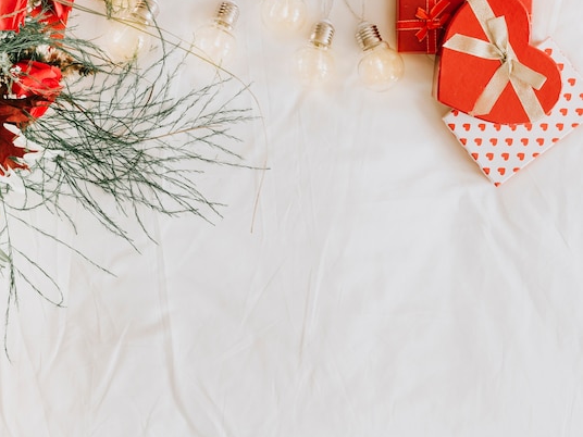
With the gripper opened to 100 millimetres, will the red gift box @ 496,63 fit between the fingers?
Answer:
no
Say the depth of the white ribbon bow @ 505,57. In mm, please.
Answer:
about 1042 millimetres
